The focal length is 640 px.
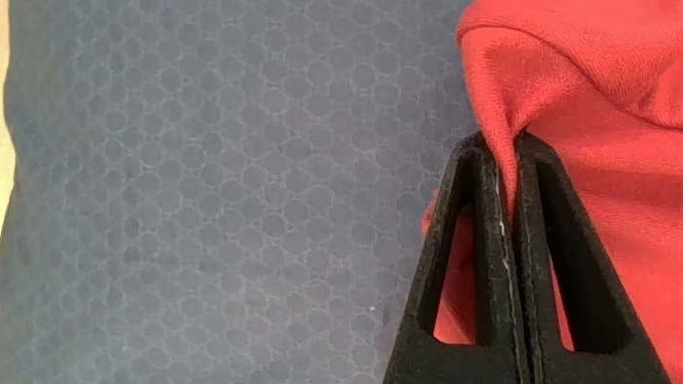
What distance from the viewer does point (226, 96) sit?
198 mm

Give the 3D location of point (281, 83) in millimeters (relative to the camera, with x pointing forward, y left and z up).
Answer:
(193, 17, 32)

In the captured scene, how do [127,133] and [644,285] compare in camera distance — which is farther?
[127,133]

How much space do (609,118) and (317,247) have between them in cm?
9.0

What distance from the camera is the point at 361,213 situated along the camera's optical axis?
18.7 centimetres

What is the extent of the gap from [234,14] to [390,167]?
66 mm

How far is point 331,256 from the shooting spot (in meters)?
0.19

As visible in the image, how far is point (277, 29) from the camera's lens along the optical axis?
19.4 centimetres

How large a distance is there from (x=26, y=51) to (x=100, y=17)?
33 millimetres

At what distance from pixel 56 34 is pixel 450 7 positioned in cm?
12.8

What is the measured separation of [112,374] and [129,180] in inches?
2.47

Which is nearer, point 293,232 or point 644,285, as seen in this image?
point 644,285

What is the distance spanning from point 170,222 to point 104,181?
0.089 ft

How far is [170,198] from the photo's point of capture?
0.669 ft

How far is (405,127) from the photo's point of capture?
184 mm

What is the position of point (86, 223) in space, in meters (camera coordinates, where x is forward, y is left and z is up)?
(0.217, 0.079, -0.010)

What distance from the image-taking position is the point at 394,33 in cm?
18.5

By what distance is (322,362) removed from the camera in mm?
192

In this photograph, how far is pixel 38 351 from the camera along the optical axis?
0.23m

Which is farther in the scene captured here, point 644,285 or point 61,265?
point 61,265

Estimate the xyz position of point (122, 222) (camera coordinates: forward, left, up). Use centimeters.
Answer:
(21.0, 6.6, -0.9)
